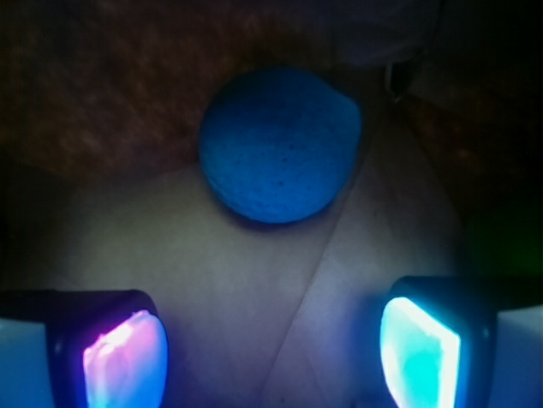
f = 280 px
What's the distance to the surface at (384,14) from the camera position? 0.065 m
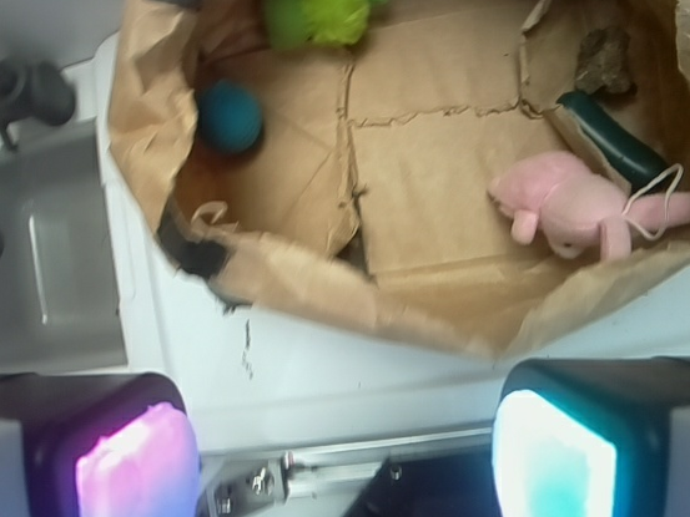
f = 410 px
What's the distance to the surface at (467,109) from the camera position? 0.242 m
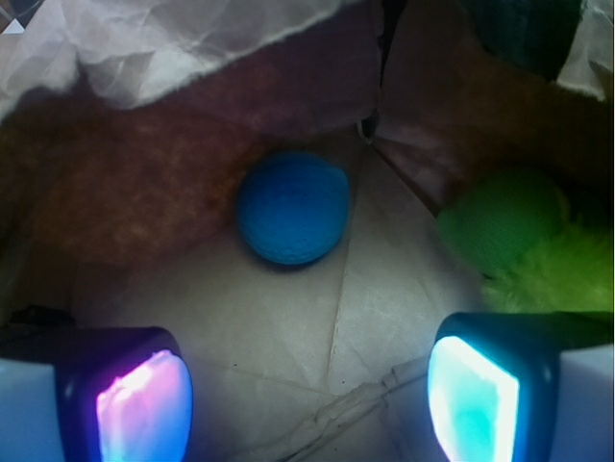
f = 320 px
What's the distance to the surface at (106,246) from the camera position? 0.121 m
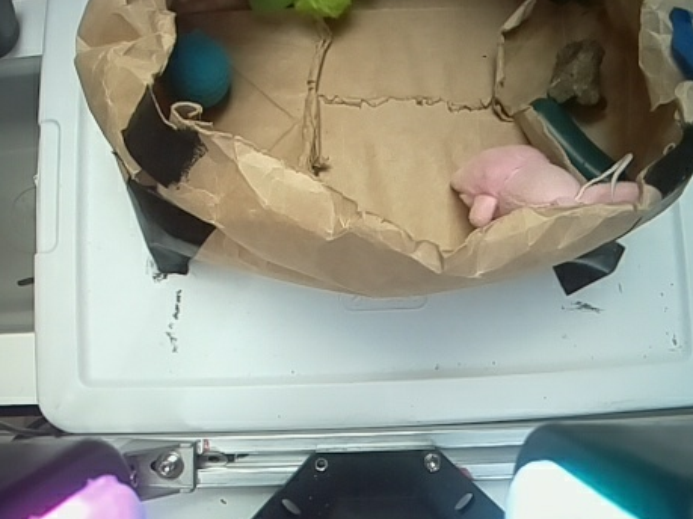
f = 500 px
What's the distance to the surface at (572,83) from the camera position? 0.283 m
